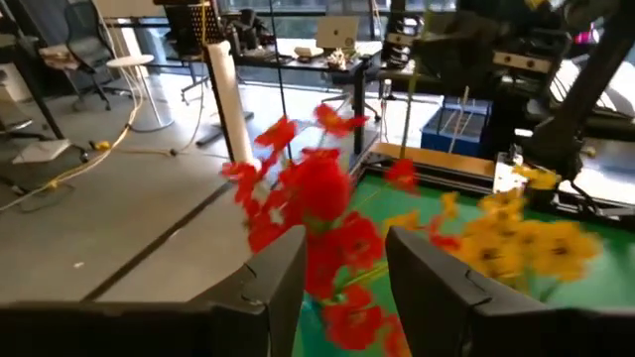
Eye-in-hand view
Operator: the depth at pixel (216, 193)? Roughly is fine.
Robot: Roughly 258 centimeters.
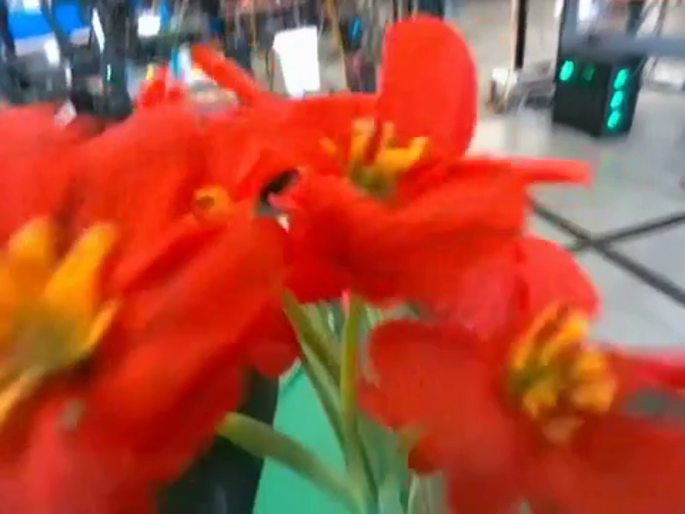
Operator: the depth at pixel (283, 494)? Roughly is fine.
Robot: Roughly 33 centimeters.
